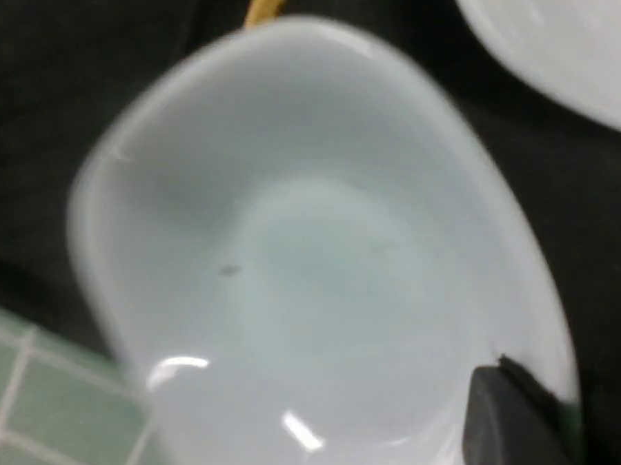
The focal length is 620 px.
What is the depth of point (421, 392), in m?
0.165
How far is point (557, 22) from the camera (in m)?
0.153
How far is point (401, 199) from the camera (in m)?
0.163
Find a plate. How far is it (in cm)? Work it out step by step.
Location: (312, 271)
Endpoints: (130, 369), (504, 184)
Span in pixels = √((504 − 130)² + (369 − 184)²) = 417 px
Real span ≈ 11.4 cm
Distance from the camera = focal length × real span / span in pixels = 620 × 11.4 / 417 = 16.9 cm
